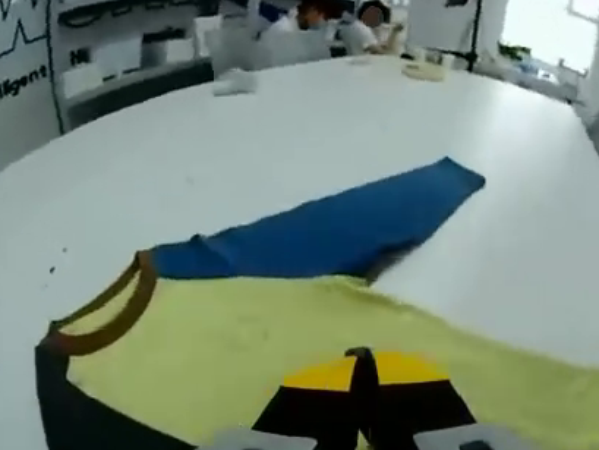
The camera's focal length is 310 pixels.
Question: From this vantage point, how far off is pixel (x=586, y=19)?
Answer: 2.458m.

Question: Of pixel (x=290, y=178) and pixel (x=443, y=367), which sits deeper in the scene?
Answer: Pixel (x=290, y=178).

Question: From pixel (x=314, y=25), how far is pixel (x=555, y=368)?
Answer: 1.788m.

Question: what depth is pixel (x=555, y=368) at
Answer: 0.162m.

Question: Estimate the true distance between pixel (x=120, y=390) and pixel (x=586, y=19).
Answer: 6.073m.

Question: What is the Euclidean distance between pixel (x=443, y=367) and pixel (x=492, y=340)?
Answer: 0.051m.

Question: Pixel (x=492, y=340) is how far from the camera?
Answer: 0.198m.

